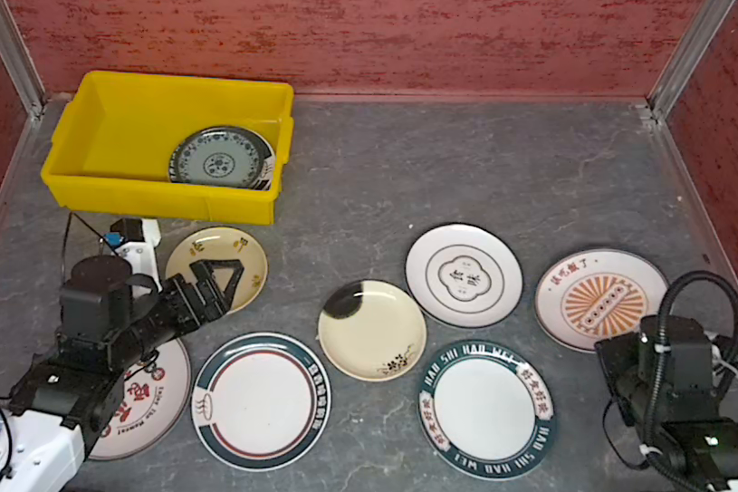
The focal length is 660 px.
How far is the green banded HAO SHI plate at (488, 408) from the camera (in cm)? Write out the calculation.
Physical size ≈ 18.1 cm
Edge pixels: (419, 408), (557, 408)
Apparent size = 557 − 419 = 138 px
Depth = focal length × physical size ÷ apparent size = 660 × 18.1 ÷ 138 = 86.6 cm
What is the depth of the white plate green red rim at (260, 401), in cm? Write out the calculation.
Physical size ≈ 18.6 cm
Edge pixels: (190, 401), (331, 401)
Apparent size = 331 − 190 = 141 px
Depth = focal length × physical size ÷ apparent size = 660 × 18.6 ÷ 141 = 87.1 cm
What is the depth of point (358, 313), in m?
0.958
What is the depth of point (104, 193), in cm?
103.2
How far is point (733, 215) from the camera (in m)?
1.081
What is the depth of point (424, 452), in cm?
83.9
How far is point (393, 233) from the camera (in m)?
1.063
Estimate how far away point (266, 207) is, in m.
1.024
